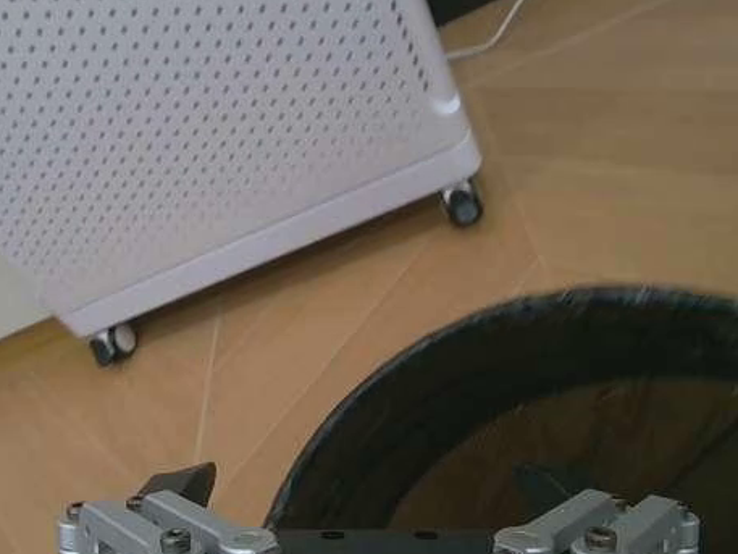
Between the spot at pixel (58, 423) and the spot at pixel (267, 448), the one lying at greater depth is the spot at pixel (58, 423).
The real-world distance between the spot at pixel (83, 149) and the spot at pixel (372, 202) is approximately 30.9 cm.
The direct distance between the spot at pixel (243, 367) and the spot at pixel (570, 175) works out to 42.9 cm.
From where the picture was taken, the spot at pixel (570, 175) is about 72.8 cm away.
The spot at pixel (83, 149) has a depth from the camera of 64.6 cm.
